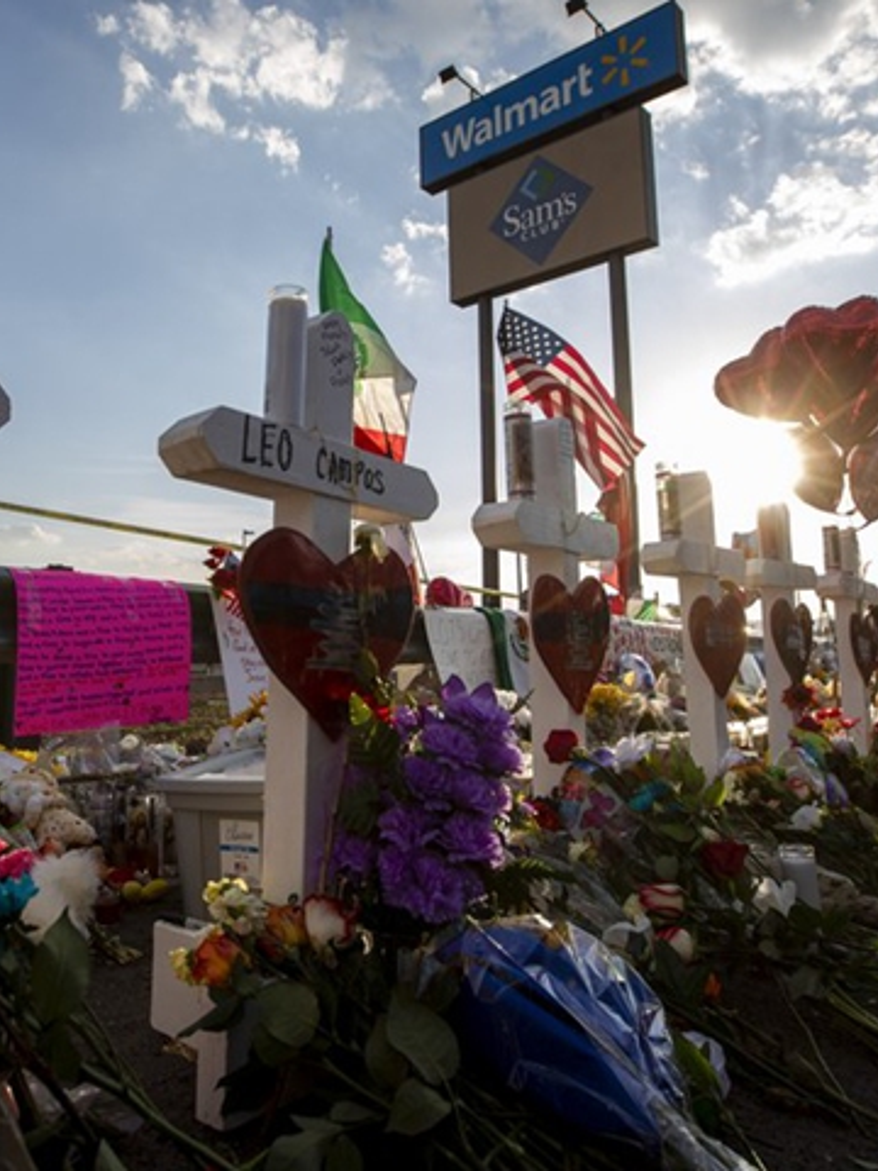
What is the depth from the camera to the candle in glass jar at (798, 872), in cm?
217.8
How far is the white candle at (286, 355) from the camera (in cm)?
182.2
